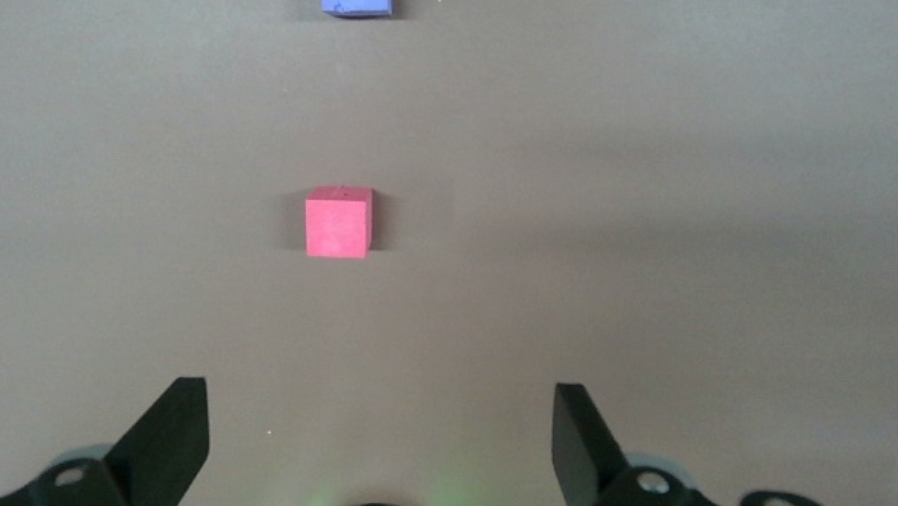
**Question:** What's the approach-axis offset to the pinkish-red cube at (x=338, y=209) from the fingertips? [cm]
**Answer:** 41.6 cm

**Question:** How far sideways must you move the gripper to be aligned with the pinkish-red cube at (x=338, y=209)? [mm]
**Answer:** 69 mm to the left

